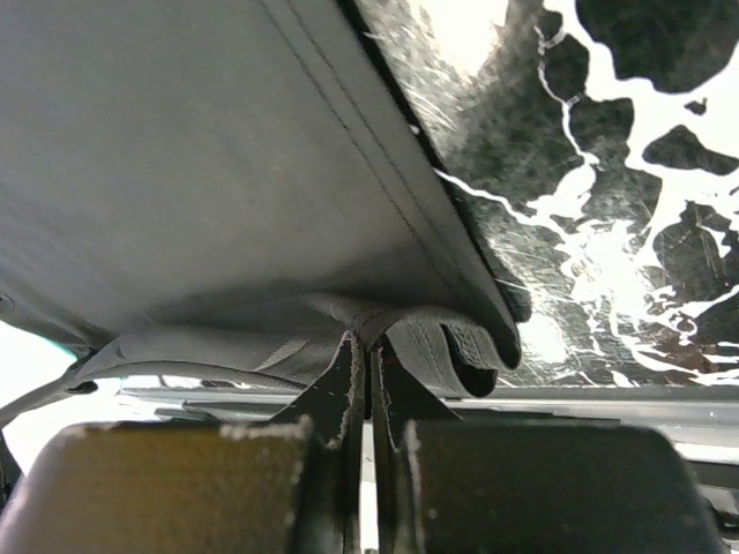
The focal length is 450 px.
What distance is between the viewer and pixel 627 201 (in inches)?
4.25

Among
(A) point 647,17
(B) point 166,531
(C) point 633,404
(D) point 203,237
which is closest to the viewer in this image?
(B) point 166,531

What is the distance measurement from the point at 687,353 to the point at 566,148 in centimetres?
8.3

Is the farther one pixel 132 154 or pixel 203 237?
pixel 203 237

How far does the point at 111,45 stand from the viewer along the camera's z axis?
0.453ft

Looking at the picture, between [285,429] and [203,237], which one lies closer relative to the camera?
[285,429]

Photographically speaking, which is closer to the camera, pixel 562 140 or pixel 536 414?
pixel 562 140

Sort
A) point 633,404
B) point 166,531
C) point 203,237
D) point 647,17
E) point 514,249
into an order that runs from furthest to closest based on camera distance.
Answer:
point 203,237, point 633,404, point 514,249, point 647,17, point 166,531

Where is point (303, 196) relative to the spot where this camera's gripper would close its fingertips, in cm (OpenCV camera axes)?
(-2.2, -4.8, 0.5)

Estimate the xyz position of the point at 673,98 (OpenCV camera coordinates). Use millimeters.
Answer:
(59, -36, 87)

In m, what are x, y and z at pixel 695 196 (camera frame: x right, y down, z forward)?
(0.072, -0.019, 0.101)

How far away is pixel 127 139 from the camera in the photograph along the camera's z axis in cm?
17.0

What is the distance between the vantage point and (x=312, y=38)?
110 mm

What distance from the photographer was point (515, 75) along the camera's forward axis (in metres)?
0.096

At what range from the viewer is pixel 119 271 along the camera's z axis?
267mm

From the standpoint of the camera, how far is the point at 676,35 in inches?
3.14

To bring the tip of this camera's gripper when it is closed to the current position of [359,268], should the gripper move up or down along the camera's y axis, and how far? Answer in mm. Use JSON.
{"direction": "up", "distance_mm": 24}

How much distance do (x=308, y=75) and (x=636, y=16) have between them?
0.246ft

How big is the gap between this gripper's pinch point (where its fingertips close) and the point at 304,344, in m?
0.072

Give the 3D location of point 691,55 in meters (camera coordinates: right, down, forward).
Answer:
(0.058, -0.041, 0.081)

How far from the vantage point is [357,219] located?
5.99 inches

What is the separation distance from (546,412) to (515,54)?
0.155 meters

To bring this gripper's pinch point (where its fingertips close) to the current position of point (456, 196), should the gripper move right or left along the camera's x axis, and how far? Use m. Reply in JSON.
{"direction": "right", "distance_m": 0.025}

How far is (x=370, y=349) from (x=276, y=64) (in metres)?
0.082

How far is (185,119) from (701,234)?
0.154 m

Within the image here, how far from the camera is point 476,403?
0.725ft

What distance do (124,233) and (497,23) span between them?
20.6cm
